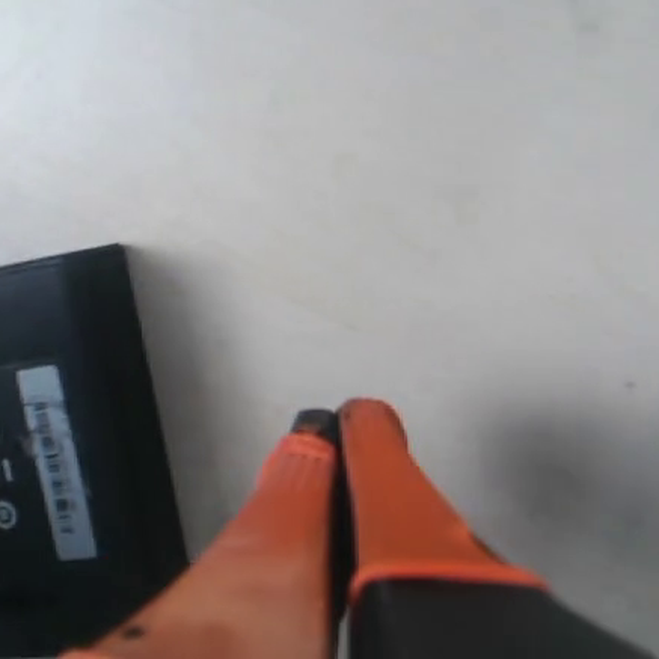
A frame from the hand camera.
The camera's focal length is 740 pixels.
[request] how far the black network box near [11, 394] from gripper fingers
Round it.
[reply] 8 centimetres
